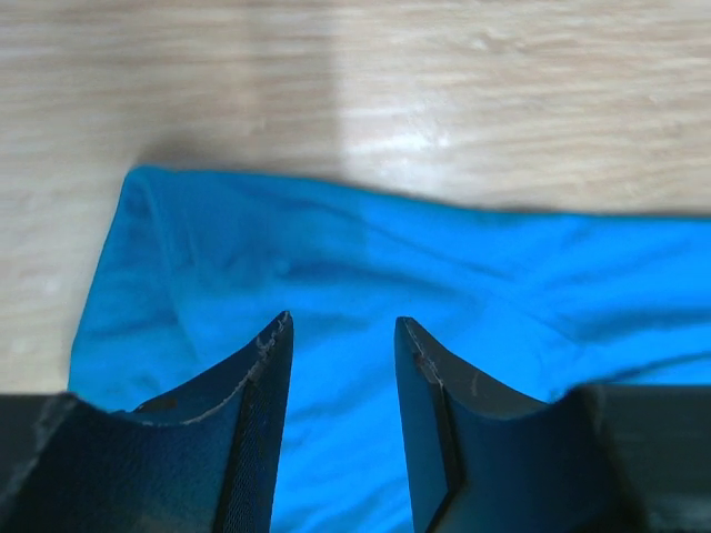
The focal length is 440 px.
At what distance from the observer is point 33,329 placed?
16.7cm

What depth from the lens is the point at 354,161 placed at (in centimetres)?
17.0

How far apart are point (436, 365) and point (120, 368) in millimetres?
141

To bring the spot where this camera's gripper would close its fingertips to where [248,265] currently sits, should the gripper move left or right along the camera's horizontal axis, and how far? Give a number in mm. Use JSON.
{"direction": "left", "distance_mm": 40}

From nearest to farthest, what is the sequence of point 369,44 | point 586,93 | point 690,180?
point 369,44 < point 586,93 < point 690,180

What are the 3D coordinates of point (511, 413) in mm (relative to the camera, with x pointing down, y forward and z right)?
(22, 66, 24)

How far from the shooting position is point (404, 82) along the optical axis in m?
0.161

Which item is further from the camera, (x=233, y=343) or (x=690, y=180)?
(x=690, y=180)

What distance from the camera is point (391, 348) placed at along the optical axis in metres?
0.211

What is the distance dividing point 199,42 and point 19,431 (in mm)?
138

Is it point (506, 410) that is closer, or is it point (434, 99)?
point (506, 410)

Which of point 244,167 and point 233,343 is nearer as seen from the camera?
point 244,167

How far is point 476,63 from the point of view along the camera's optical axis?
165 mm

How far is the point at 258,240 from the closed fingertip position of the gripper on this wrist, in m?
0.052

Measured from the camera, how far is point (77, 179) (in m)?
0.147

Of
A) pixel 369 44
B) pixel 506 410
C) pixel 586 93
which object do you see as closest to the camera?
pixel 506 410

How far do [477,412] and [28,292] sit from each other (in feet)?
0.554

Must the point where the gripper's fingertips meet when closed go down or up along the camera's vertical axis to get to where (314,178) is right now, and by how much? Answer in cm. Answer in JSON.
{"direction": "up", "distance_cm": 5.3}

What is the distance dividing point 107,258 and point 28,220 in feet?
0.089

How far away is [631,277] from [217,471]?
0.243 meters

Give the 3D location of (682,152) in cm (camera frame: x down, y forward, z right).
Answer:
(-5.8, 21.3, 16.1)

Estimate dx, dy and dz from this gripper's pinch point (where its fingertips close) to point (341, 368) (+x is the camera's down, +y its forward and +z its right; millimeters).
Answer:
(29, 60, -4)

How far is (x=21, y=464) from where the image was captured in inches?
1.20

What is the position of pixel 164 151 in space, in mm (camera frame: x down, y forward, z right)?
(-41, 151, -67)

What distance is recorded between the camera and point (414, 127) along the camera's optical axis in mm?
170

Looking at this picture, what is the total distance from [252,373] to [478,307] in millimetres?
146

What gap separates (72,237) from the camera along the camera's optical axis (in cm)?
15.5
